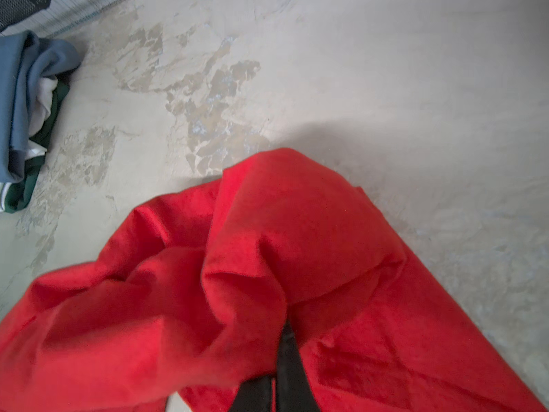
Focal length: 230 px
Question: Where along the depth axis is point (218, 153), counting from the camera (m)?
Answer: 0.234 m

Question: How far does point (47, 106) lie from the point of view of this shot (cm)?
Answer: 36.2 cm

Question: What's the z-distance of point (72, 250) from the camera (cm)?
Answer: 29.4 cm

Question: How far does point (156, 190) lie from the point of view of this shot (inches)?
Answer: 10.1 in

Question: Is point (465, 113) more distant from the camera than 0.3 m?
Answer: No

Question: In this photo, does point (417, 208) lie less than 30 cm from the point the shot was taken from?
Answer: Yes

